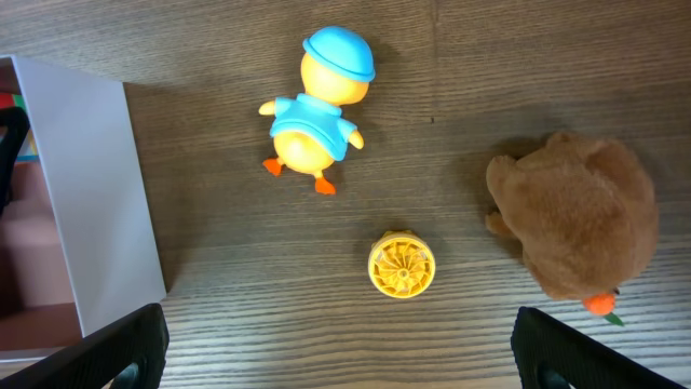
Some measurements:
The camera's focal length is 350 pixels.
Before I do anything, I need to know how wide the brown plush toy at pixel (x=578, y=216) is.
10 cm
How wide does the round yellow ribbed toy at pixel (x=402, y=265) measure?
5 cm
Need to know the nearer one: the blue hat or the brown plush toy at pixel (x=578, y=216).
the brown plush toy
